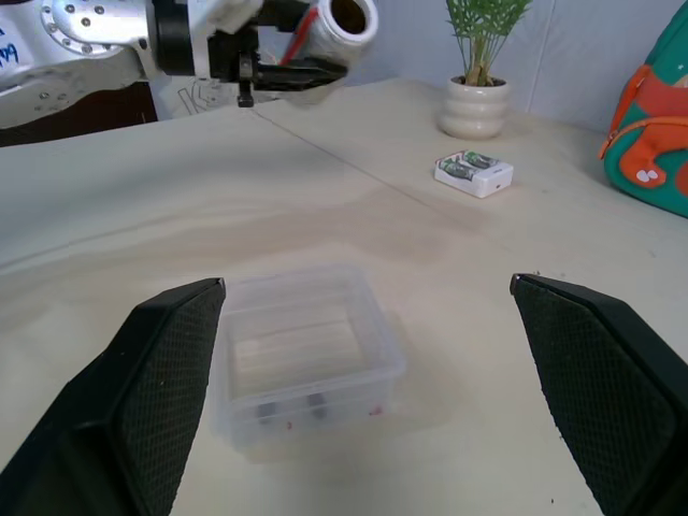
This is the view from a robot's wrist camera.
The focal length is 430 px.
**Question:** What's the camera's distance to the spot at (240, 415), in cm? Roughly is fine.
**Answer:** Approx. 22 centimeters.

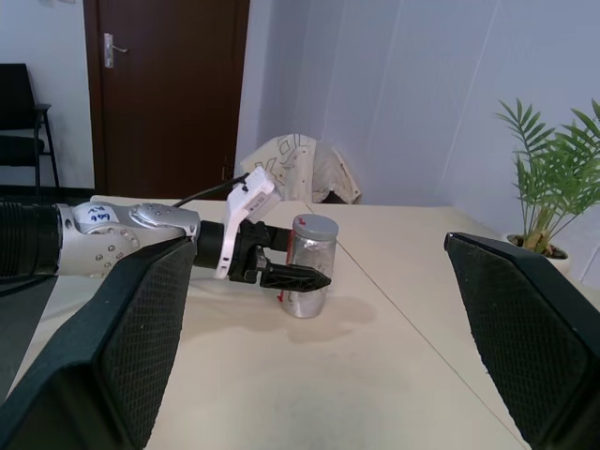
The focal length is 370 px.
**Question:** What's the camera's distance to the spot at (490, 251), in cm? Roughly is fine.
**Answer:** Approx. 8 centimeters.

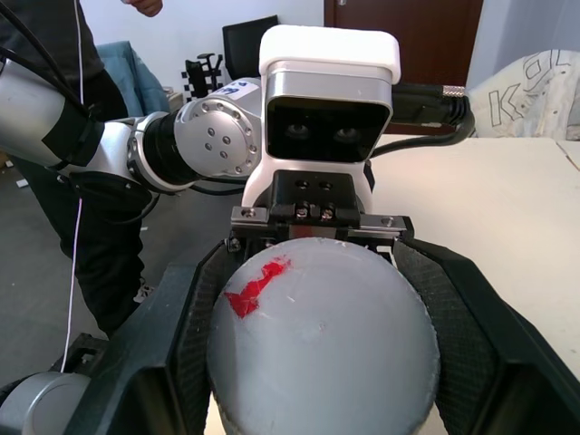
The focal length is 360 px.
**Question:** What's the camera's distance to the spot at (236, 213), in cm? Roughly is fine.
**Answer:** Approx. 14 centimeters.

